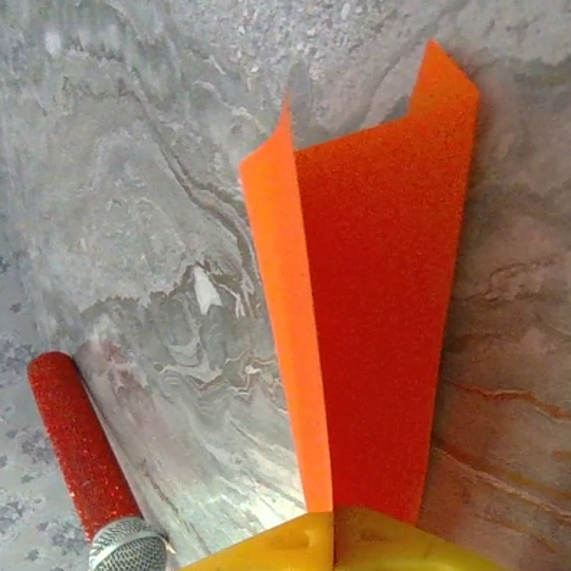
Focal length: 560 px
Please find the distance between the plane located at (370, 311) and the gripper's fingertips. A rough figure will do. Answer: ~0.04 metres
